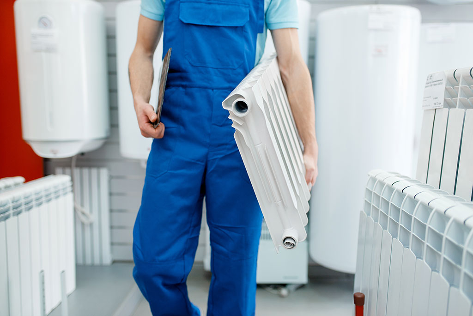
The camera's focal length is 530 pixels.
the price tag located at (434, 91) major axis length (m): 0.12
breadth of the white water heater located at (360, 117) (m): 0.50
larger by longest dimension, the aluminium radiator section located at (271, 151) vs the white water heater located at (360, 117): white water heater
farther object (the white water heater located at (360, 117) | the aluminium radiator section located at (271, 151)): white water heater
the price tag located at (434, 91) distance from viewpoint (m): 1.66
